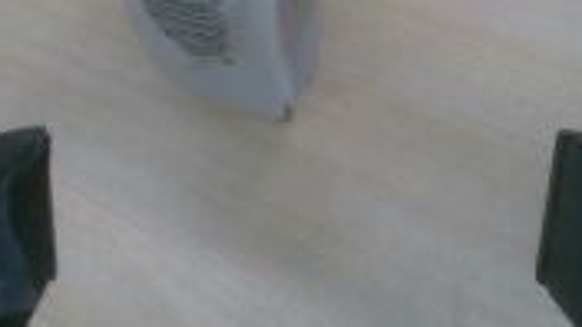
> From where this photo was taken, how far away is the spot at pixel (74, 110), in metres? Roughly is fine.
Looks like 0.19 metres.
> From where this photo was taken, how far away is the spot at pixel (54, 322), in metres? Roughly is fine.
0.15 metres.
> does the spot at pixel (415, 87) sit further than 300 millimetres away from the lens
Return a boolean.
False
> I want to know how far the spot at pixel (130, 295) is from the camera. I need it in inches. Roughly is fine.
6 inches from the camera.
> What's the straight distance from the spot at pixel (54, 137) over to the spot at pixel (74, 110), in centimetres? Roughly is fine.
Straight line: 1 centimetre.
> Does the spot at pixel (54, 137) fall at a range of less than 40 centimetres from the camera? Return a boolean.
True
